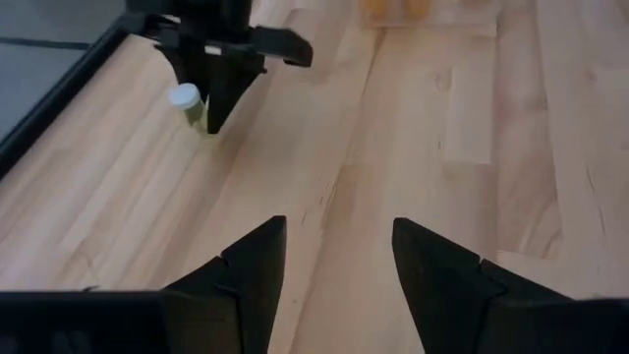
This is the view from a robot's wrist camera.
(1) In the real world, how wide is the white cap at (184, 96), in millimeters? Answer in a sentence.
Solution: The width of the white cap at (184, 96) is 26 millimeters.
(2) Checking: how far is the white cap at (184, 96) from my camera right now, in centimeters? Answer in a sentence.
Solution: The white cap at (184, 96) has a depth from the camera of 27.2 centimeters.
